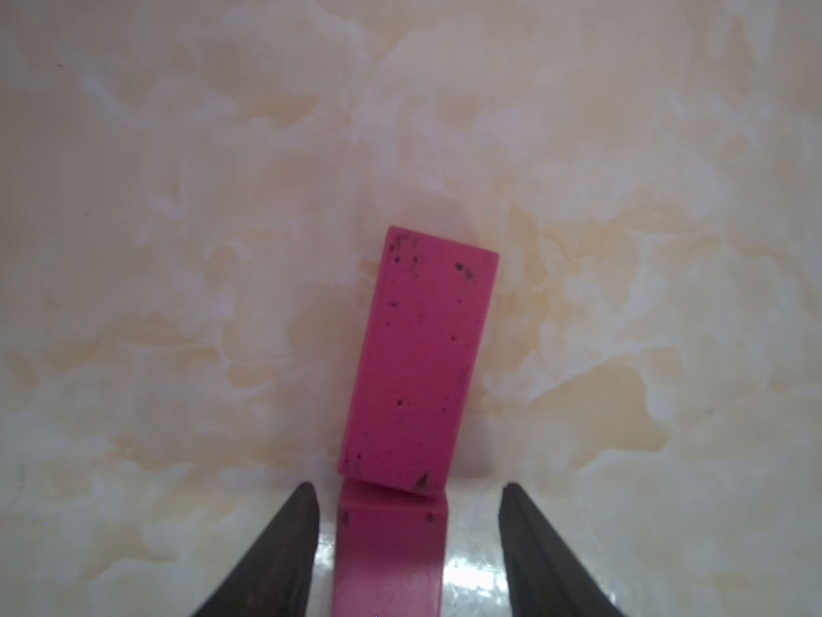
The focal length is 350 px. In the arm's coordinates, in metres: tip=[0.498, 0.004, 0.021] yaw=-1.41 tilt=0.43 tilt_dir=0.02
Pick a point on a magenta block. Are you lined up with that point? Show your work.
Magenta block: pixel (389, 554)
Spot straight below the gripper: (410, 500)
Gap right in the picture ≈ -0.005 m
Gap up in the picture ≈ -0.002 m
Picture right, in the arm's axes = (cos(yaw), sin(yaw)) = (cos(-1.41), sin(-1.41)) = (0.160, -0.987)
Picture up, in the arm's axes = (-sin(yaw), cos(yaw)) = (0.987, 0.160)
Move = gap right × picture right + gap up × picture up = -0.005 × (0.160, -0.987) + (-0.002) × (0.987, 0.160) = (-0.003, 0.005) m
Target = tip + move = (0.498, 0.004) + (-0.003, 0.005) = (0.495, 0.009) m
Distance to move = √((-0.003)² + 0.005²) = 0.006 m
Lined up (within 0.02 m)? 0.006 < 0.02, so yes
